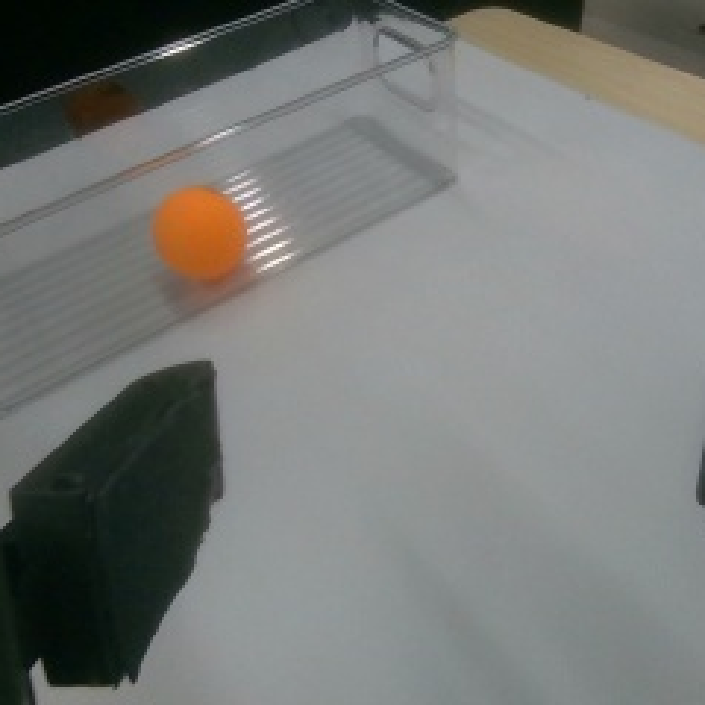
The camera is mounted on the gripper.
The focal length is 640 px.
What's the small orange ball's width (cm)?
Probably around 3.7 centimeters.
How far away from the viewer does the small orange ball sit (cm)?
Depth: 26.4 centimeters.
